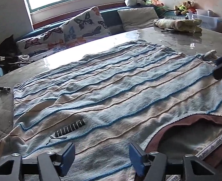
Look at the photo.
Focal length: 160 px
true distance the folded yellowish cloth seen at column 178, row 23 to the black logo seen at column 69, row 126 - 0.58 m
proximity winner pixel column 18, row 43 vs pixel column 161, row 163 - pixel column 161, row 163
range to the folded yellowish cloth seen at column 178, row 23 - 0.56 m
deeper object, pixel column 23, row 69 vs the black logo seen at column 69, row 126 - pixel column 23, row 69
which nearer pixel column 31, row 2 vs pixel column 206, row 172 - pixel column 206, row 172
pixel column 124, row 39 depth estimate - 0.58 m
